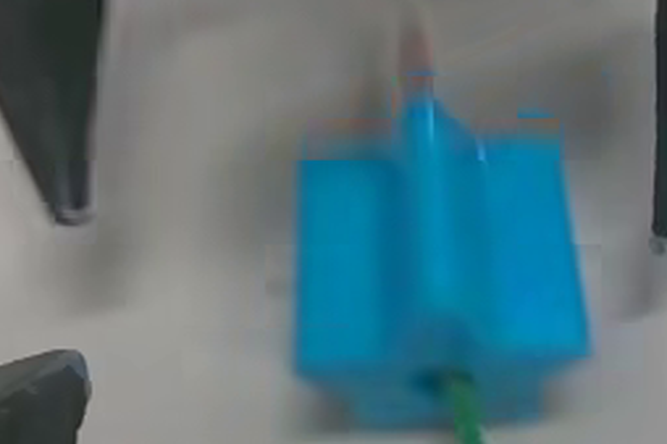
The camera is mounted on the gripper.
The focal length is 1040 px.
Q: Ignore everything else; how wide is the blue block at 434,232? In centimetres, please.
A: 3.3
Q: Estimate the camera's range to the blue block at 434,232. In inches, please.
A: 4.5
